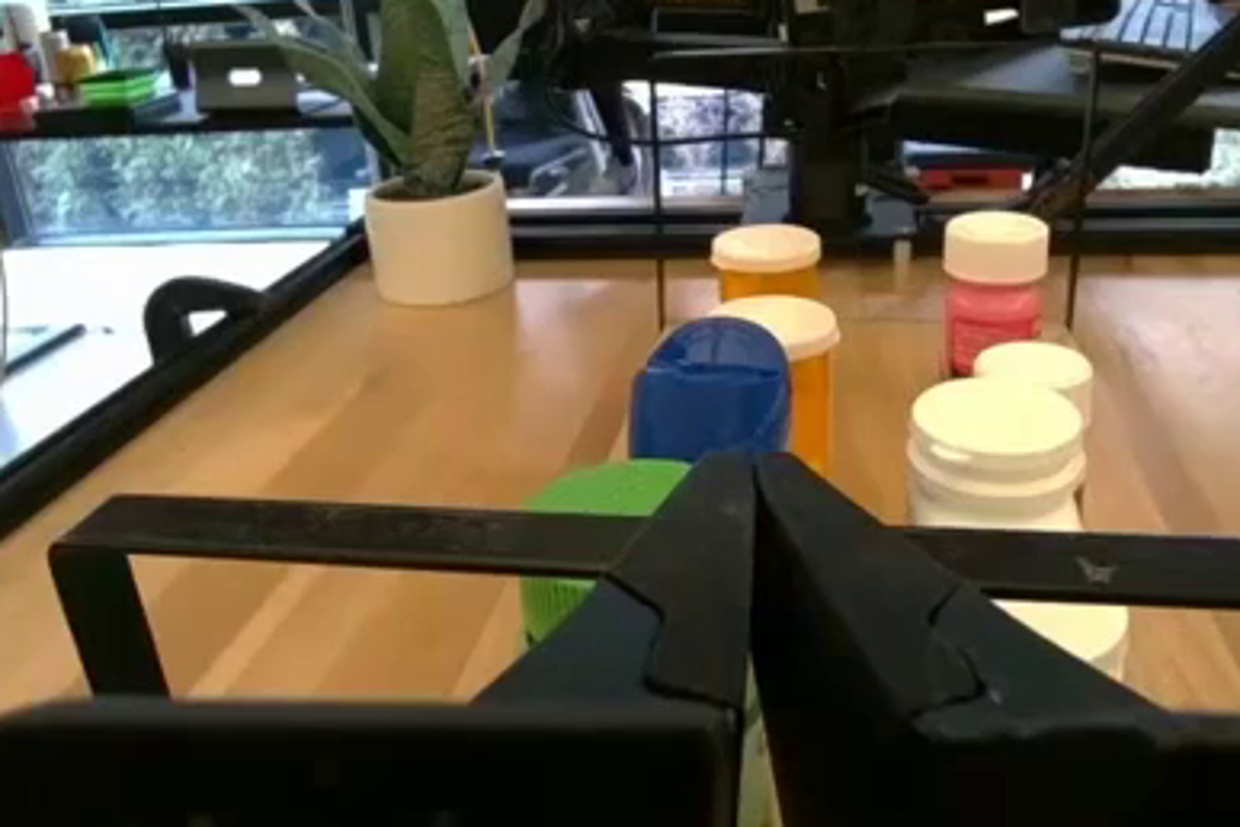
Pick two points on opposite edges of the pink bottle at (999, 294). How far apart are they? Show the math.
Real size ~ 3.5 cm
Endpoints: (950, 294), (1039, 294)
Size in the image = 1039 - 950 = 89 px
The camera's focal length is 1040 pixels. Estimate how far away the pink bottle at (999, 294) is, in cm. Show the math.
Distance from the camera = focal length * real size / size in the image = 1040 * 3.5 / 89 = 40.9 cm
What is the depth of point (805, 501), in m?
0.090
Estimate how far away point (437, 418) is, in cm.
53.4
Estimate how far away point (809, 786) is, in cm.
7.9
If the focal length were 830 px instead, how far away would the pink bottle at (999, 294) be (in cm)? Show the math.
Distance from the camera = focal length * real size / size in the image = 830 * 3.5 / 89 = 32.6 cm
